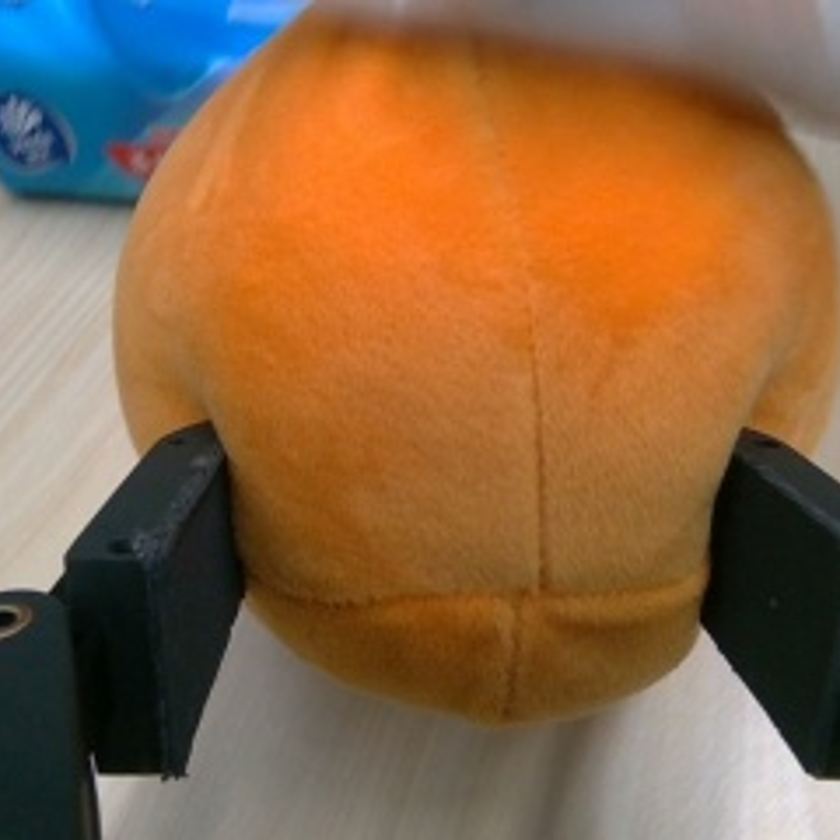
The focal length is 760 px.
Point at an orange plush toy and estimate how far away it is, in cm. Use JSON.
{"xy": [481, 292], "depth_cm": 7.7}
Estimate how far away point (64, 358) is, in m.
0.233
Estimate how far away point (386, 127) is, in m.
0.077
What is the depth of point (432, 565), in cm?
7.7
